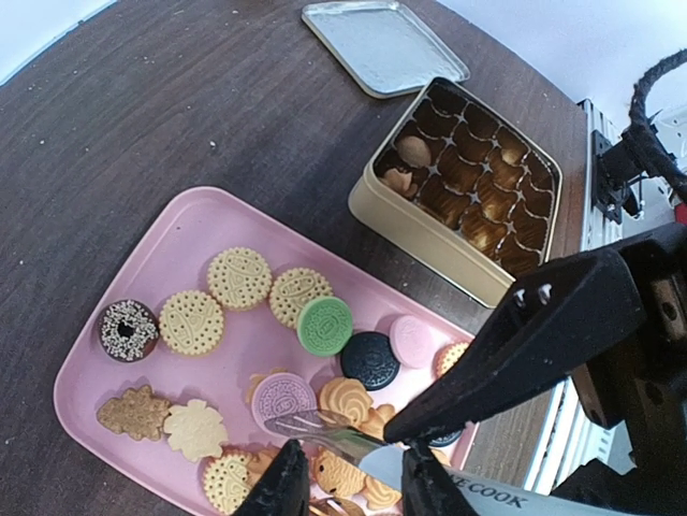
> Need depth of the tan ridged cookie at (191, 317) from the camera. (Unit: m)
Its depth is about 0.235 m.
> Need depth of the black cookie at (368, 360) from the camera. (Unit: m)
Its depth is about 0.262 m.
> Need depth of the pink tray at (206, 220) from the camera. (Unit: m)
Its depth is about 0.271 m.
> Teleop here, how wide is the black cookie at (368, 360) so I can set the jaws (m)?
The black cookie at (368, 360): about 0.044 m.
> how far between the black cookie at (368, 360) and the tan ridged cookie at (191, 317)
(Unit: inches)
My estimate is 5.2 in.
